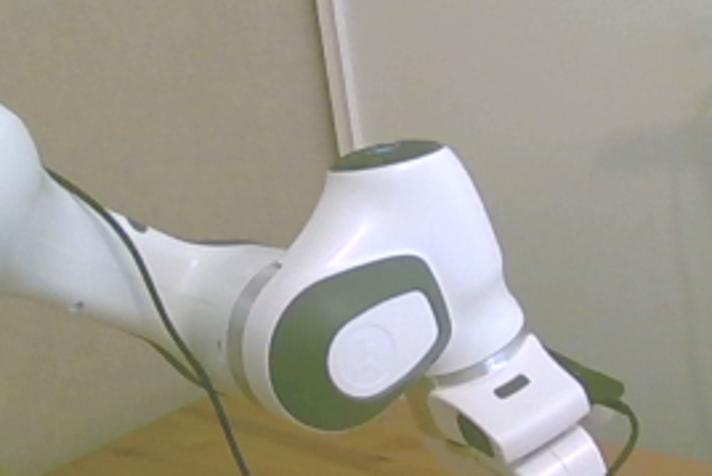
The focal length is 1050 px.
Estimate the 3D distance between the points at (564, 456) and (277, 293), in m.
0.186
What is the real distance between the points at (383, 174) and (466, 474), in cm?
24.1
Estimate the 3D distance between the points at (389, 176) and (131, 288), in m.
0.162
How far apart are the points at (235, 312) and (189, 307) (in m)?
0.056
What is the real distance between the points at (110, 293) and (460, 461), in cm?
26.0
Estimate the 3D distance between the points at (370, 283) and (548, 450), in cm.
14.4
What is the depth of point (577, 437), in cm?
59.8
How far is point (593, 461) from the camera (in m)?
0.594
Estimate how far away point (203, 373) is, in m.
0.620
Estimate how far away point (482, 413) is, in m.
0.596
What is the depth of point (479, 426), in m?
0.592
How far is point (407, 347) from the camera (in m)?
0.559
